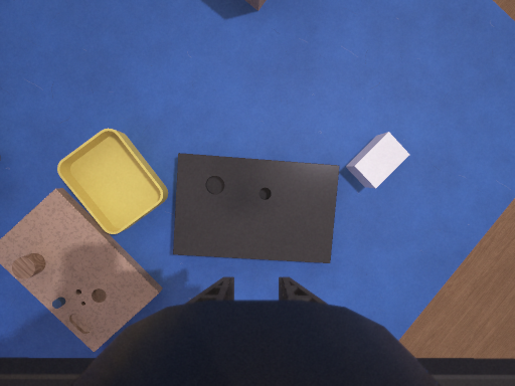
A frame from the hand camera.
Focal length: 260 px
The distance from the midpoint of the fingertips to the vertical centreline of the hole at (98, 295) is 7.0 inches.
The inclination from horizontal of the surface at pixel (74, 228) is 0°.
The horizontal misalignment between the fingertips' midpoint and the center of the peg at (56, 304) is 8.4 inches.
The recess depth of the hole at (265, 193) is 0.4 inches.
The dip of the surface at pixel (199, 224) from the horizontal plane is 0°.
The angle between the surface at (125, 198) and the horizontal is 0°.
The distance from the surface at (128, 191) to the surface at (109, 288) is 4.1 inches.
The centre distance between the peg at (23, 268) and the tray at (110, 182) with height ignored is 4.7 inches.
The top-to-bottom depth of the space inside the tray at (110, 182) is 0.6 inches.
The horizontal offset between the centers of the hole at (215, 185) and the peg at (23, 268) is 8.0 inches.
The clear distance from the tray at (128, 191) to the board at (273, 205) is 0.5 inches.
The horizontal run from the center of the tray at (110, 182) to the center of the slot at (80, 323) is 6.1 inches.
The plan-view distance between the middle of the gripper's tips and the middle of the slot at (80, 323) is 8.2 inches.
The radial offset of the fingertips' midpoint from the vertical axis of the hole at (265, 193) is 1.4 inches.
